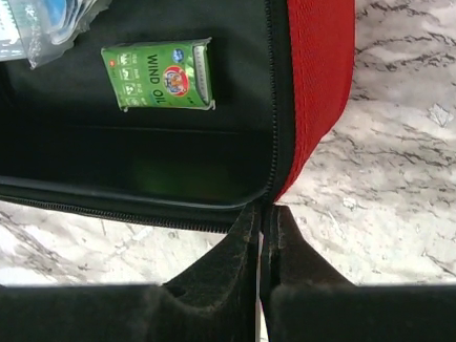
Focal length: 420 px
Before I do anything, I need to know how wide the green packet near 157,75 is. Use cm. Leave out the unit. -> 3.1
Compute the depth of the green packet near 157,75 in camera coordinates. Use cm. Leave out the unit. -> 20.2
